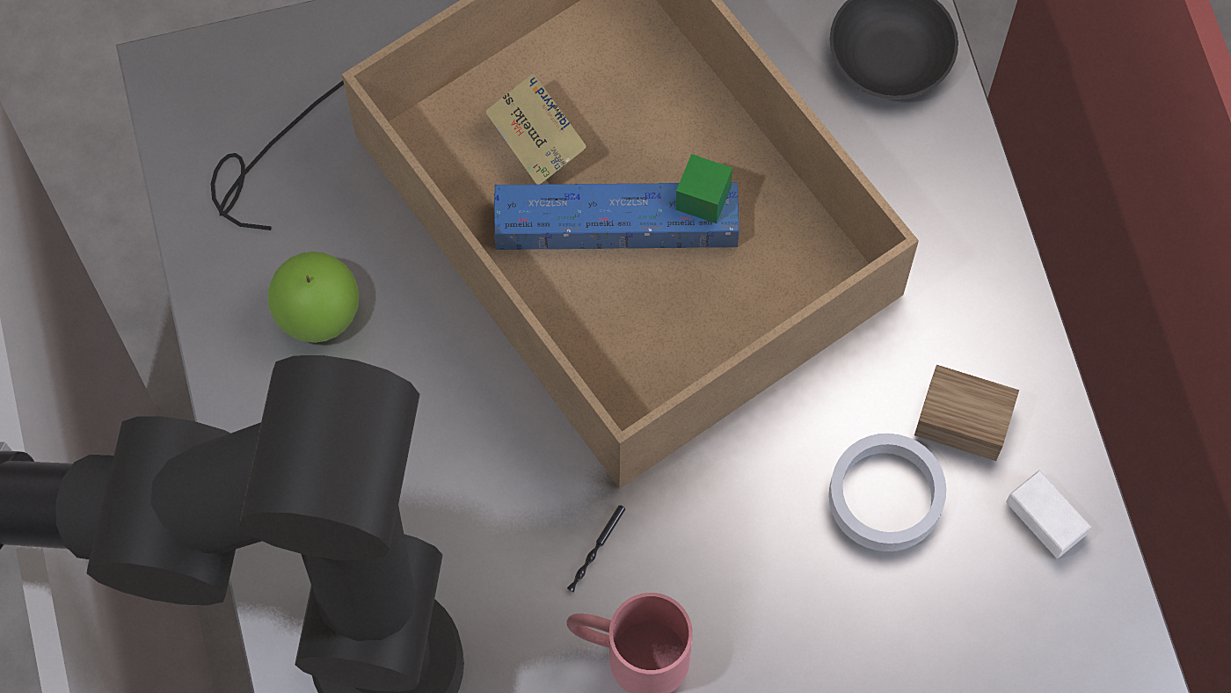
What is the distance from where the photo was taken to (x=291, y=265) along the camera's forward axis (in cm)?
215.4

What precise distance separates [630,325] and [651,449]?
13.5cm

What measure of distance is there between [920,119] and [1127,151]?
29.0 centimetres

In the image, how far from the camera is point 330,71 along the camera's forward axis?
228.9 centimetres

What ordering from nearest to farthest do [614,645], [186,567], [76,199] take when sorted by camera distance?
[186,567] → [614,645] → [76,199]

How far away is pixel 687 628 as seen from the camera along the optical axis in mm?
2037

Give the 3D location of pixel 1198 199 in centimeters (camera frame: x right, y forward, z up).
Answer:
(51.8, 229.0, 13.1)

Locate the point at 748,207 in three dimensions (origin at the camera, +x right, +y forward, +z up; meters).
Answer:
(0.116, 2.240, 0.120)

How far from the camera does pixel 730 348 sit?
2.194m

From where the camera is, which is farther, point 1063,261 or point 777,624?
point 1063,261

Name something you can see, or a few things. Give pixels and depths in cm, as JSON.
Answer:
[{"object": "cube", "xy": [703, 188], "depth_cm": 216.6}, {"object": "bowl", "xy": [893, 46], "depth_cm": 229.4}]

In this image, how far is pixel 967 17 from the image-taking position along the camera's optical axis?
11.000ft

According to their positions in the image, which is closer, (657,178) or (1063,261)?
(657,178)

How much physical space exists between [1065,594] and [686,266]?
0.424 metres

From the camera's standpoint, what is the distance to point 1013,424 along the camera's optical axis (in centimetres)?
217.3

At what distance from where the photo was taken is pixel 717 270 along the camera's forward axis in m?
2.219

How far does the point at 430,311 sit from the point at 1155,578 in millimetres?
929

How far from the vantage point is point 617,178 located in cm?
224.9
